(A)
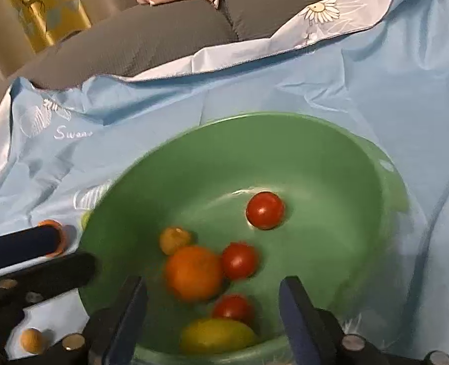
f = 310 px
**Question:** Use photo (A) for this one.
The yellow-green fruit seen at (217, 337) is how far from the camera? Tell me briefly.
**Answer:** About 15.5cm from the camera.

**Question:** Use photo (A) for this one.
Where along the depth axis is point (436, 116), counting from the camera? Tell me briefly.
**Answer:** It's about 31.2cm away.

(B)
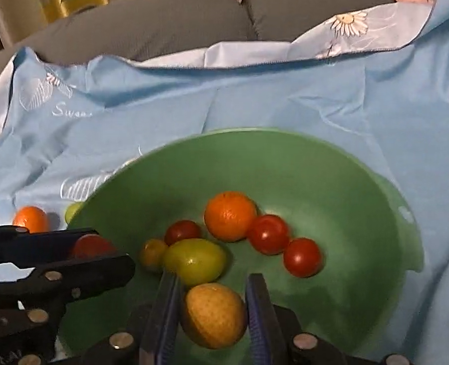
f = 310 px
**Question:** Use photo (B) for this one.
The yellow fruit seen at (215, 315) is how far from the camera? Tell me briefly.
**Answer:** About 9.9cm.

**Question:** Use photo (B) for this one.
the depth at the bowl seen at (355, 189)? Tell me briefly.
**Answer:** 18.9cm from the camera.

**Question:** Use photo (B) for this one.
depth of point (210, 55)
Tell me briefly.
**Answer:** Around 50.3cm.

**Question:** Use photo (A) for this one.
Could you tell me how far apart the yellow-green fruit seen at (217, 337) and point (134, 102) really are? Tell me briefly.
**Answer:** About 50.8cm.

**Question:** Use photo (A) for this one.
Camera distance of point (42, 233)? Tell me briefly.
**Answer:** It's roughly 15.9cm from the lens.

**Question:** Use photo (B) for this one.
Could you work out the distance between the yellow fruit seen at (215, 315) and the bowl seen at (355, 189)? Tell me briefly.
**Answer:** Estimated: 13.3cm.

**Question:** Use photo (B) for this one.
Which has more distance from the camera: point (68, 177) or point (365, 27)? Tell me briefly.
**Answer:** It's point (365, 27).

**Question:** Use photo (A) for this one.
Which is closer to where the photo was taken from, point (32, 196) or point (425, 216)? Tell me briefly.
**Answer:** Point (425, 216) sits closer.

